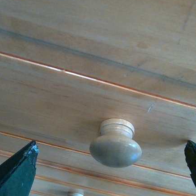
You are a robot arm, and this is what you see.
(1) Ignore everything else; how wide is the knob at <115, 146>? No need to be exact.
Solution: about 2 centimeters
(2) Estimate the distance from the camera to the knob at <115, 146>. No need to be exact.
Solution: about 8 centimeters
